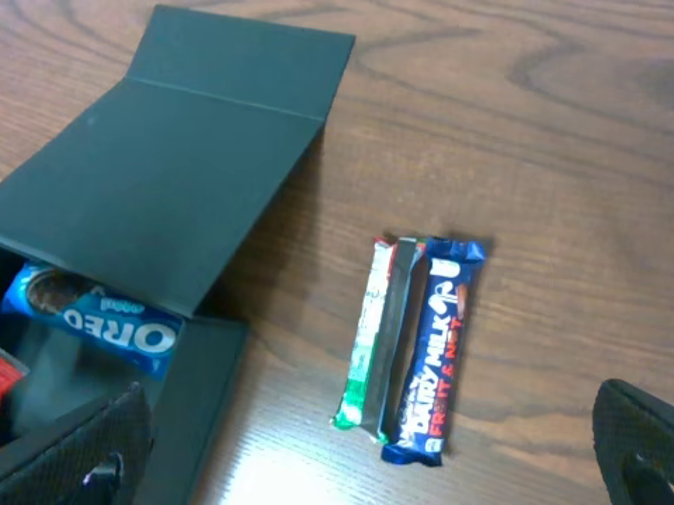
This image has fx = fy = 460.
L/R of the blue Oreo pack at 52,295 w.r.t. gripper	Left.
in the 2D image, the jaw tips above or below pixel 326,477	Above.
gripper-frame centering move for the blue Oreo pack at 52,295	Left: 22.7 cm and down: 9.4 cm.
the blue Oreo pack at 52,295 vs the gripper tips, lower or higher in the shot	Higher.
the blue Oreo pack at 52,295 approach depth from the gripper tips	21.0 cm.
